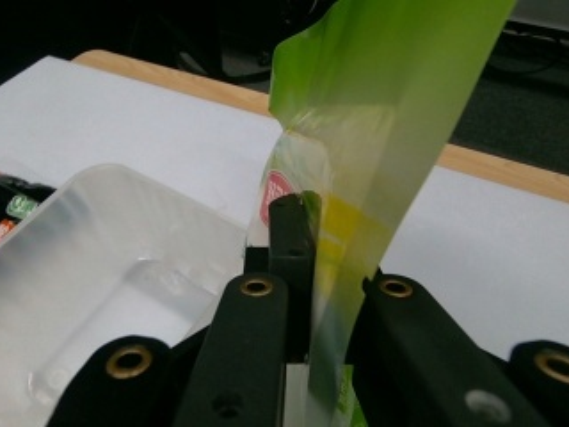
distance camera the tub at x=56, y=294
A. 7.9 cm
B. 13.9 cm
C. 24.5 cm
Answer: C
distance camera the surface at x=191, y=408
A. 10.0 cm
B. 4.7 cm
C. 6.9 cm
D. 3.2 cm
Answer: B
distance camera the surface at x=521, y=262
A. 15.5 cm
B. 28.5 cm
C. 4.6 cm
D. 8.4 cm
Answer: B
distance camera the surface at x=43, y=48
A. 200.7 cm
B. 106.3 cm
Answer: B
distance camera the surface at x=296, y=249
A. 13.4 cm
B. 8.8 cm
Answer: B
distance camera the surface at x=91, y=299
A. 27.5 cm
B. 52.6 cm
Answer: A
